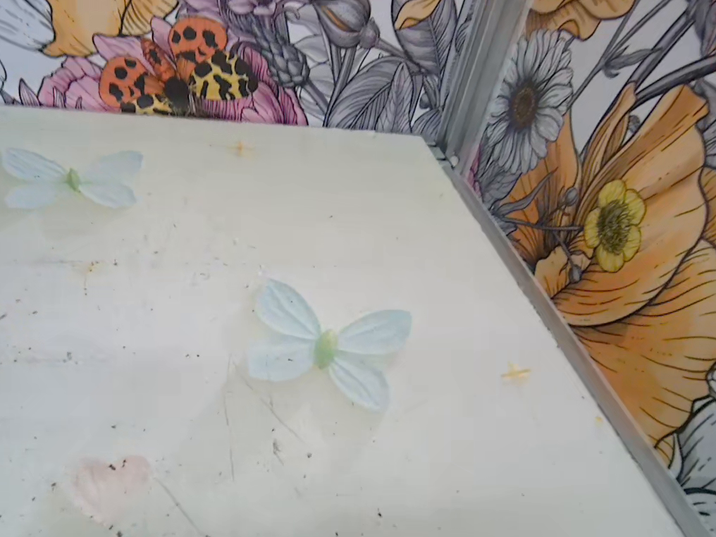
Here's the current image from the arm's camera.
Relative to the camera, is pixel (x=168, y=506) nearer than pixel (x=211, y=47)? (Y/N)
Y

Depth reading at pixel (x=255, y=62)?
roughly 0.505 m

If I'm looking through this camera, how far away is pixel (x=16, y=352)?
roughly 0.242 m

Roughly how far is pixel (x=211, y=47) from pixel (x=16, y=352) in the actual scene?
roughly 0.346 m

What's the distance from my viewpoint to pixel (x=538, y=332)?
roughly 0.340 m

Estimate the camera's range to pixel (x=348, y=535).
roughly 0.205 m

